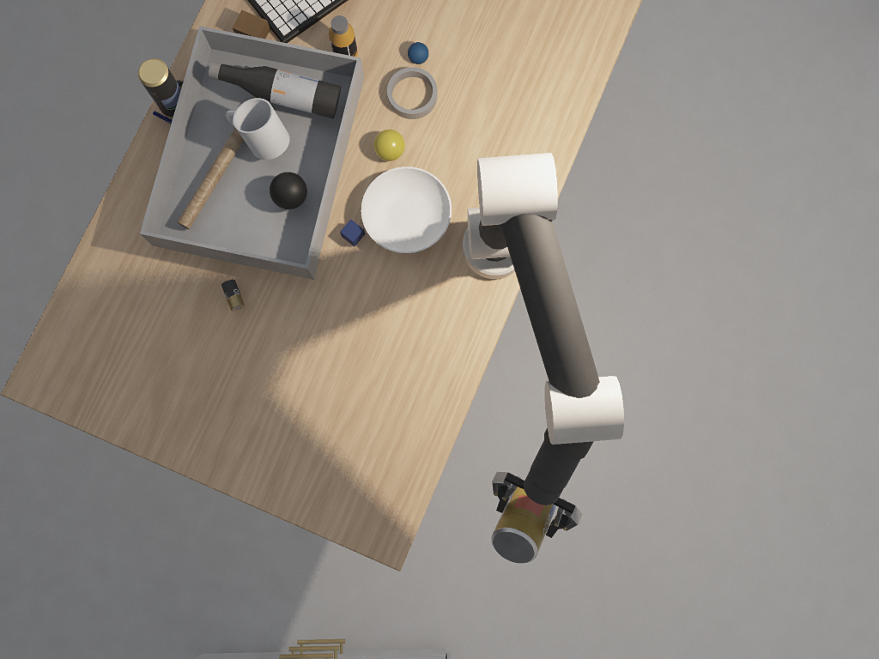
The depth of the can at (160, 85) is 1.66 m.
Seen from the camera, of the point at (32, 647) and the ball at (389, 145) the further one is the point at (32, 647).
The distance between the camera and the bottle at (342, 37) comes out to 1.71 m.
The camera is separated from the point at (303, 154) by 1.76 m.
The direct distance between the point at (237, 70) and the ball at (389, 145) works out to 0.30 m.
Relative to the camera, the point at (513, 288) sits at a depth of 1.71 m.
Looking at the point at (578, 403) and the point at (285, 341), the camera sits closer to the point at (578, 403).
